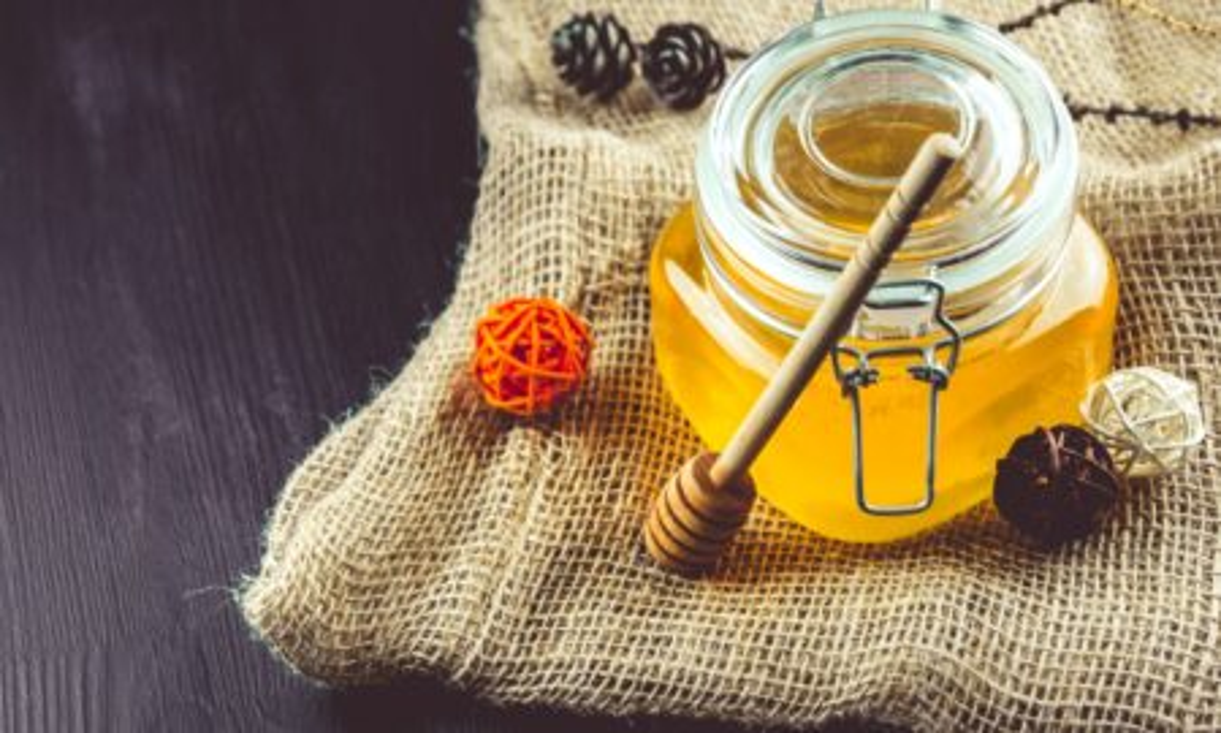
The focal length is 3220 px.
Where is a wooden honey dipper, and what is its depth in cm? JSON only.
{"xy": [725, 476], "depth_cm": 81.9}
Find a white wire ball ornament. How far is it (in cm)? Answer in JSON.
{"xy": [1146, 419], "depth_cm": 83.6}
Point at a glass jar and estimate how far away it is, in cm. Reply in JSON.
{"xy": [940, 294], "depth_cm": 78.8}
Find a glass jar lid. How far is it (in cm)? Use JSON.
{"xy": [858, 150], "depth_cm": 82.7}
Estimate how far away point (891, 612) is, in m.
0.839
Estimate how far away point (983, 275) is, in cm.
79.9
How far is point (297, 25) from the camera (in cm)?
101.0
